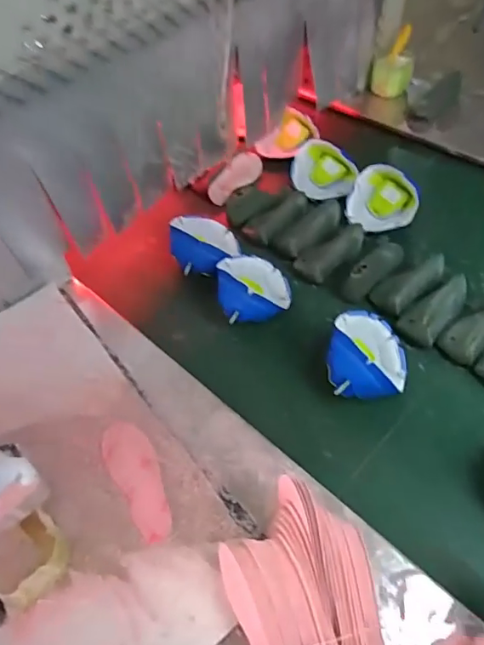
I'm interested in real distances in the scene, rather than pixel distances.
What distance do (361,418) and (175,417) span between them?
25.5cm

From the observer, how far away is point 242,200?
91.0 cm

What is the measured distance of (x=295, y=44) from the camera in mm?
946

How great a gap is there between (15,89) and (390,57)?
934mm

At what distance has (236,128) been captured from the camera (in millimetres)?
957

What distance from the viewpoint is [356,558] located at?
0.486 m

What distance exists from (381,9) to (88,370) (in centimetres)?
106.0

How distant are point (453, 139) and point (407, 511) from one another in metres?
0.849

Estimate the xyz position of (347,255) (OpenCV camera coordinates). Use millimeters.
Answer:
(183, -116, 833)

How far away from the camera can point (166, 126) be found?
32.22 inches

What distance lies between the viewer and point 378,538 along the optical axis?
55.5 centimetres

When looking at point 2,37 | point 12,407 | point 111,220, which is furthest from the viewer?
point 111,220

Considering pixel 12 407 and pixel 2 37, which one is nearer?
pixel 2 37

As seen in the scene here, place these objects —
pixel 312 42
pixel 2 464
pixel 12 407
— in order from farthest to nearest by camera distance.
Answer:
pixel 312 42 → pixel 12 407 → pixel 2 464

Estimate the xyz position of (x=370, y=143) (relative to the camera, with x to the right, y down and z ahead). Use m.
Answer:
(0.301, -0.420, 1.121)

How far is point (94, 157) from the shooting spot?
73.9cm

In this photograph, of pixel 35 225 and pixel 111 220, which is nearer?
pixel 35 225

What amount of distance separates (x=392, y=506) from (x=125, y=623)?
33.2 cm

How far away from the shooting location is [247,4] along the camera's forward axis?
2.655 feet

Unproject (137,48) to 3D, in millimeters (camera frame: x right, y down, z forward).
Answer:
(-155, -407, 704)

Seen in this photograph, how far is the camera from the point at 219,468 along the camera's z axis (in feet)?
2.009

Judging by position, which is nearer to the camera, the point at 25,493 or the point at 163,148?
the point at 25,493

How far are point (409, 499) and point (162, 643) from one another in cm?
32.6
